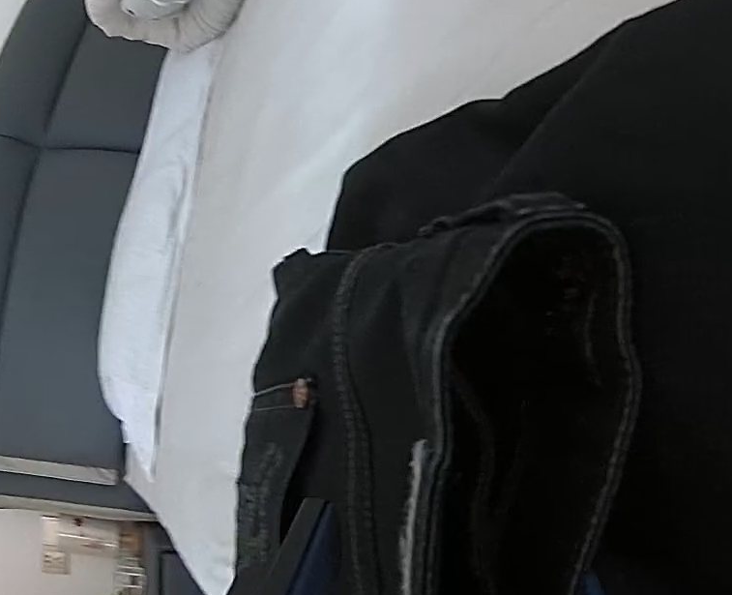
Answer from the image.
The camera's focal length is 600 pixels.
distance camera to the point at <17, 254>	1.610 metres
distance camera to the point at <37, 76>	1.773 metres
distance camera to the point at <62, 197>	1.701 metres
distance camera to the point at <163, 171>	1.421 metres
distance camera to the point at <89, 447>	1.515 metres
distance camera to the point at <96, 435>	1.531 metres
